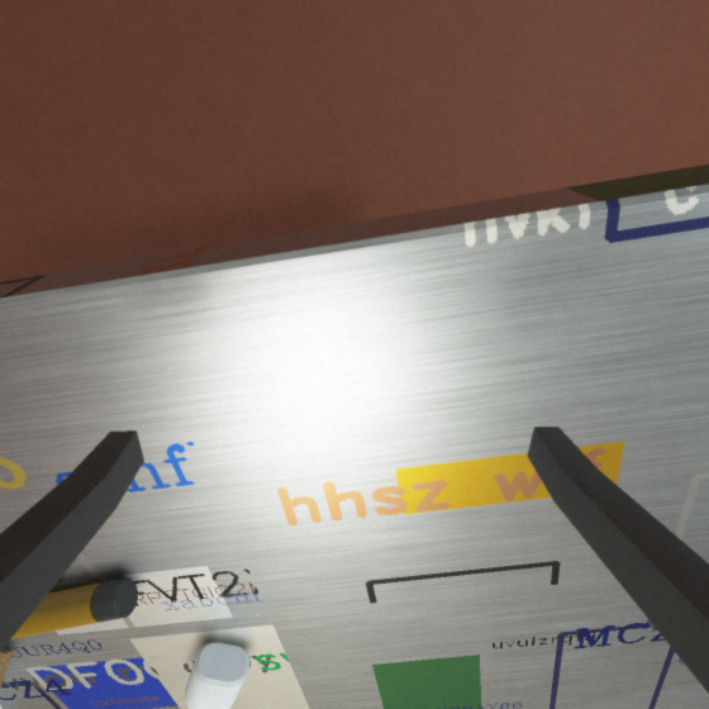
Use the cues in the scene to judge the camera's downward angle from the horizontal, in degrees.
~61 degrees
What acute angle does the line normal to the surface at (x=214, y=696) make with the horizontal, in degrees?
~90 degrees
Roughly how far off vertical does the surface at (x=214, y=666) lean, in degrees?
~0 degrees
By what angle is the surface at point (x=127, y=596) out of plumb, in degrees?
~0 degrees
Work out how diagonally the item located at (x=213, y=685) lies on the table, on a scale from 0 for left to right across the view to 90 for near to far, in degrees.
~70 degrees
